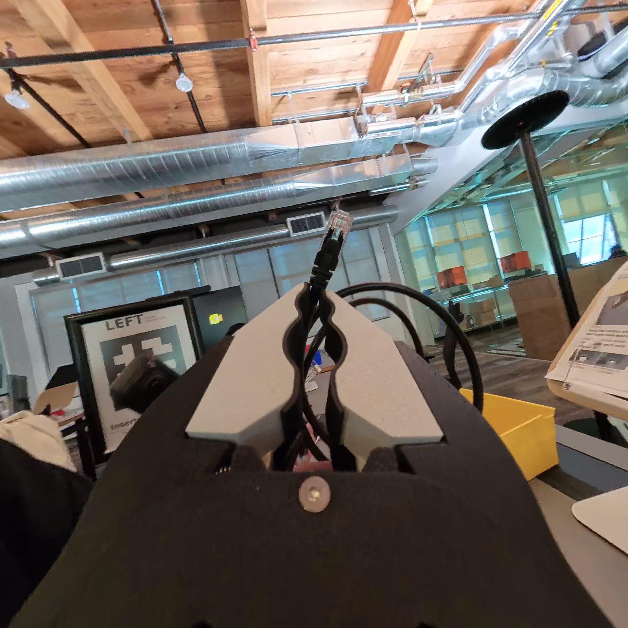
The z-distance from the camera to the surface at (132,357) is 577 millimetres.
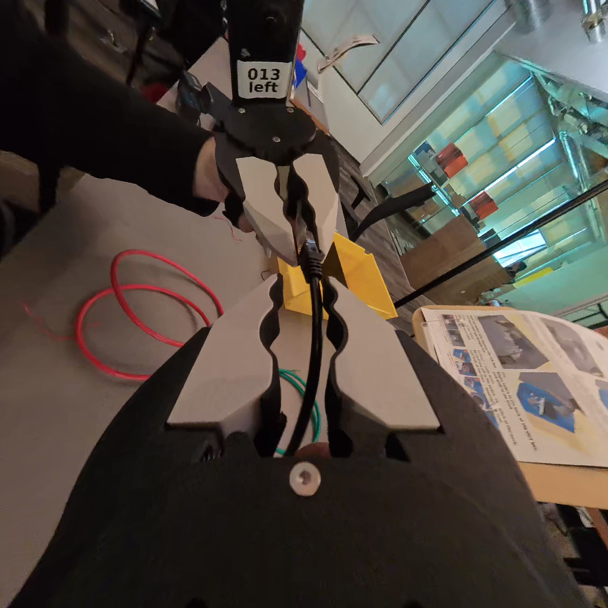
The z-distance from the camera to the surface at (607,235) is 3868 millimetres.
